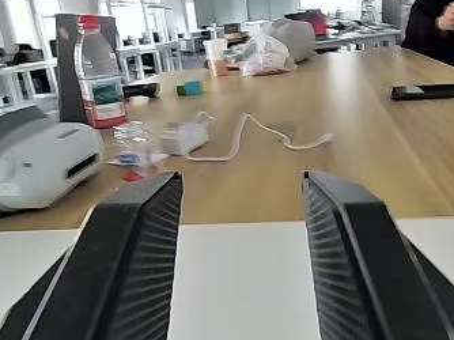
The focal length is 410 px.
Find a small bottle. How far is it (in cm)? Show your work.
Pixel: (97, 68)
Endpoints: (87, 16), (109, 126)
Size in pixels = √((109 - 87)² + (126 - 16)²) = 112 px
Actual size ≈ 18.4 cm
Depth = focal length · actual size / size in pixels = 410 · 18.4 / 112 = 67.4 cm
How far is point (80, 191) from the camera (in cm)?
51.8
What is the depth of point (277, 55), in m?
1.378
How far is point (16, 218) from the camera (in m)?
0.463
